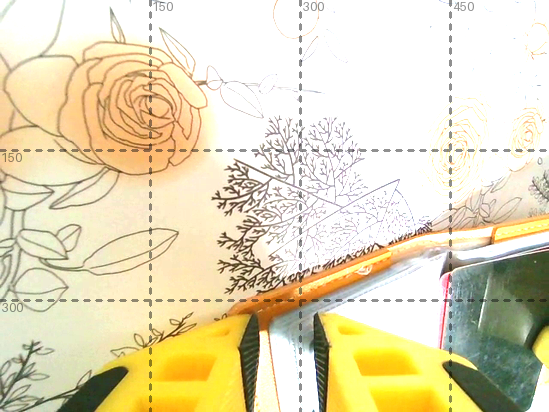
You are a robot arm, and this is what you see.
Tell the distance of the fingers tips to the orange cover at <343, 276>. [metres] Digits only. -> 0.026
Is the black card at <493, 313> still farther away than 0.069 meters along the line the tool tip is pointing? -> no
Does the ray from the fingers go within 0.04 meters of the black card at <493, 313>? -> no
